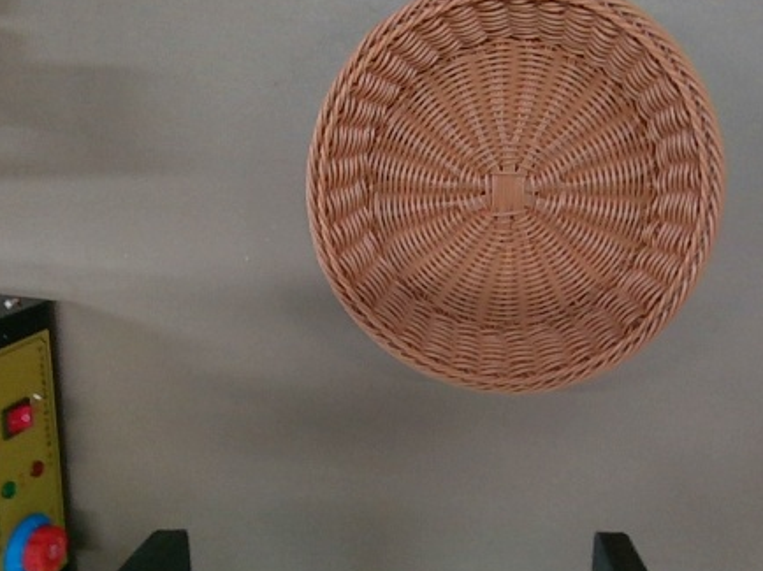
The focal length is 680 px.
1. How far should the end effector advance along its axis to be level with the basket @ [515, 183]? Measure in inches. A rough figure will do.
15
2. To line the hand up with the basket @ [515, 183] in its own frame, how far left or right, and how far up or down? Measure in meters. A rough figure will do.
right: 0.07 and up: 0.10
